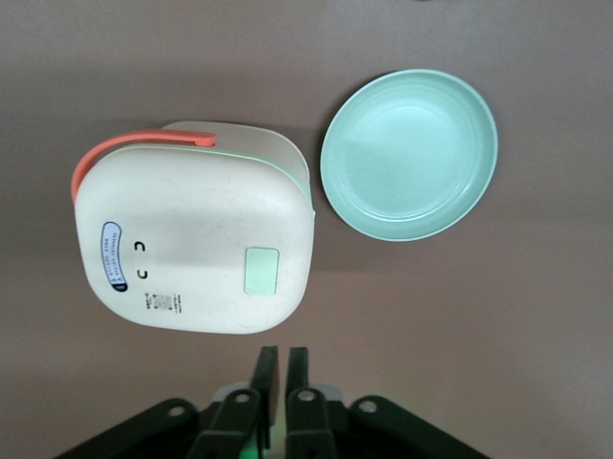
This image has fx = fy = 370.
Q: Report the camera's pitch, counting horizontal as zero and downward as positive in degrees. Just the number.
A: 64
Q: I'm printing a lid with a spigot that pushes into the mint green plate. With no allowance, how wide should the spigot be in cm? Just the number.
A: 19
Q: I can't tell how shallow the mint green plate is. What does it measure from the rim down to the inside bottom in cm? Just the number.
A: 2
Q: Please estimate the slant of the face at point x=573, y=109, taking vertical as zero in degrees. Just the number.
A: 90
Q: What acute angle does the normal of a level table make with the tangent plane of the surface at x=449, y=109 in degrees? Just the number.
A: 75
